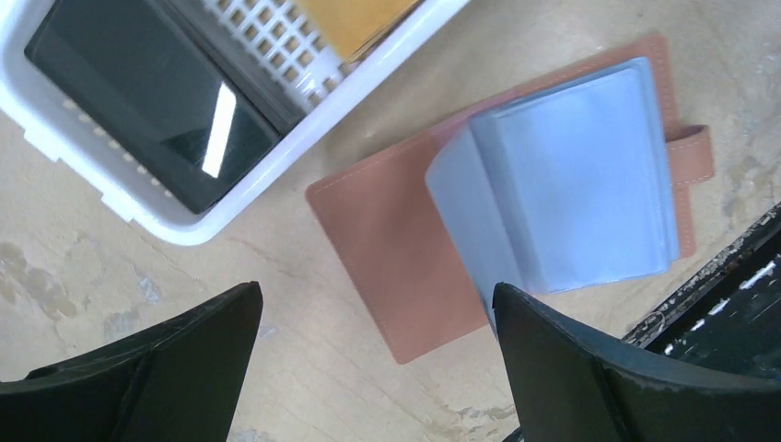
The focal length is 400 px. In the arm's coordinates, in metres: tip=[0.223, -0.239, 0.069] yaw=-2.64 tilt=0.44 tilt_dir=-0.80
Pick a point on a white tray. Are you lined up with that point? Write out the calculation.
White tray: at (264, 22)
Going straight down, the gripper lands at: (387, 250)
Error right in the image ≈ -0.053 m
Error up in the image ≈ 0.092 m
Image right, in the arm's axes = (cos(yaw), sin(yaw)) = (cos(-2.64), sin(-2.64)) = (-0.877, -0.481)
Image up, in the arm's axes = (-sin(yaw), cos(yaw)) = (0.481, -0.877)
Move = error right × image right + error up × image up = -0.053 × (-0.877, -0.481) + 0.092 × (0.481, -0.877) = (0.091, -0.055) m
New position = tip + move = (0.223, -0.239) + (0.091, -0.055) = (0.314, -0.294) m
Length of the move = √(0.091² + (-0.055)²) = 0.106 m
Lined up (within 0.02 m)? 0.106 ≥ 0.02, so no
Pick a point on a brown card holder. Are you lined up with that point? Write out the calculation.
Brown card holder: at (372, 204)
Going straight down, the gripper lands at: (387, 250)
Error right in the image ≈ -0.005 m
Error up in the image ≈ 0.021 m
Image right, in the arm's axes = (cos(yaw), sin(yaw)) = (cos(-2.64), sin(-2.64)) = (-0.877, -0.481)
Image up, in the arm's axes = (-sin(yaw), cos(yaw)) = (0.481, -0.877)
Move = error right × image right + error up × image up = -0.005 × (-0.877, -0.481) + 0.021 × (0.481, -0.877) = (0.014, -0.016) m
New position = tip + move = (0.223, -0.239) + (0.014, -0.016) = (0.237, -0.255) m
Length of the move = √(0.014² + (-0.016)²) = 0.021 m
Lined up (within 0.02 m)? 0.021 ≥ 0.02, so no
